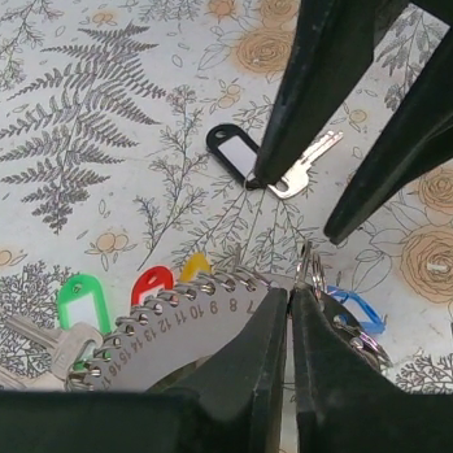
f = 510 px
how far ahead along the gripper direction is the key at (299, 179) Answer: 106 millimeters in the pointing direction.
